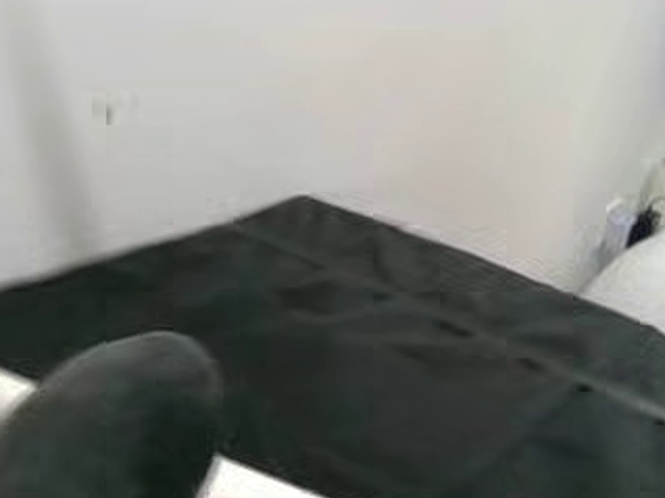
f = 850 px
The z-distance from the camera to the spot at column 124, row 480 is 7.2 cm.
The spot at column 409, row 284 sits 62.2 cm from the camera.
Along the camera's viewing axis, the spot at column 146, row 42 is 56.2 cm out.
